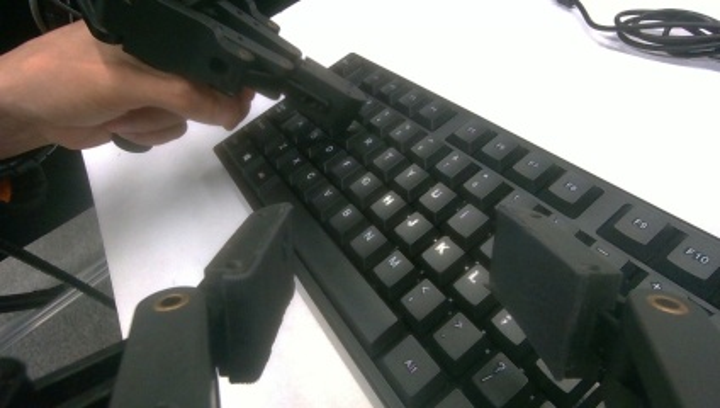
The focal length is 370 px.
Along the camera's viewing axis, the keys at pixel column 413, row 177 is 184 mm out.
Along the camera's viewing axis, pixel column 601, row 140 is 194 mm out.
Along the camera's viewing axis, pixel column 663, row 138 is 185 mm out.
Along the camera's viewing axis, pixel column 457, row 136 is 192 mm out.
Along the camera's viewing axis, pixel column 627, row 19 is 235 mm out.
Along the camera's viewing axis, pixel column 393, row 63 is 293 mm out.
